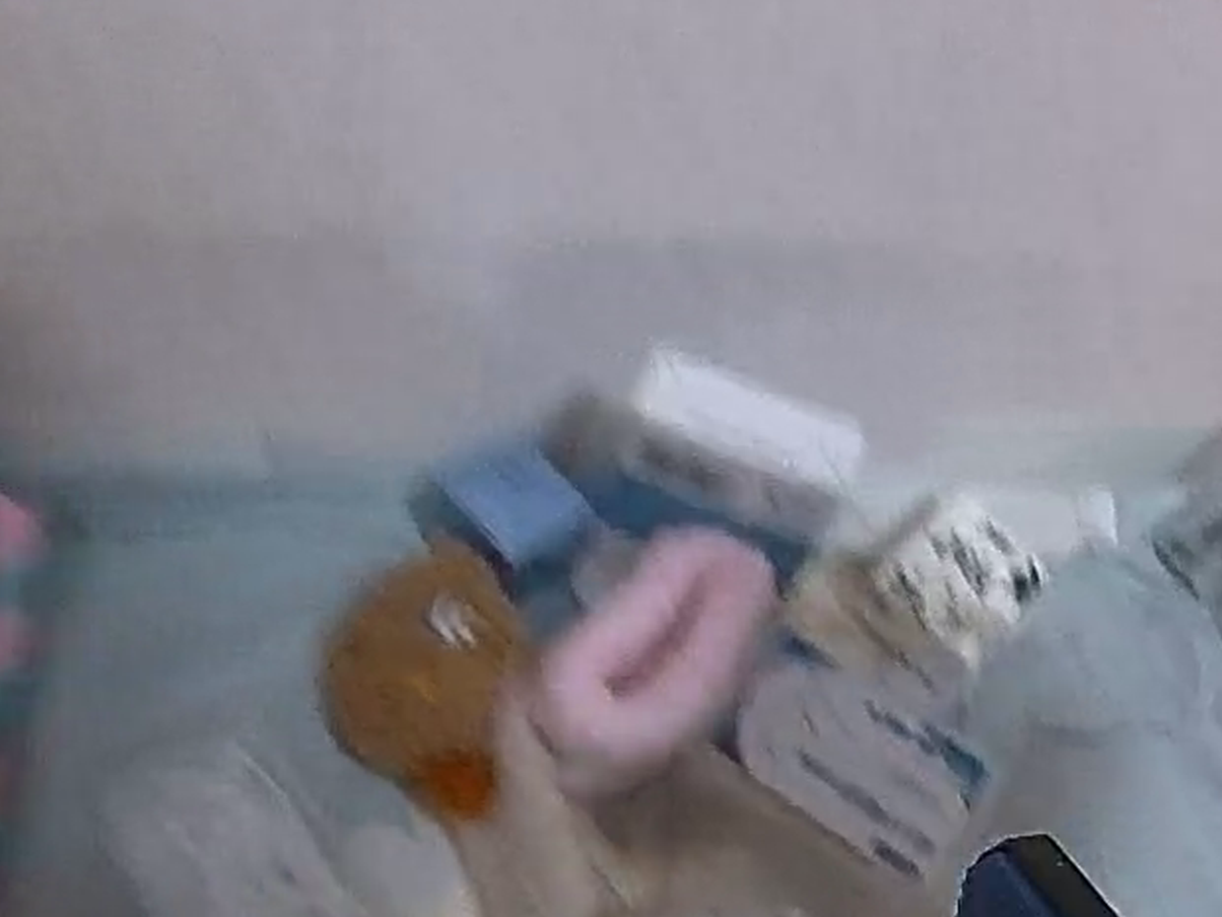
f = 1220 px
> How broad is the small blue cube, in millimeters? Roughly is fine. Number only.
50
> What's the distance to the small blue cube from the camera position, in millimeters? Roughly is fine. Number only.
392
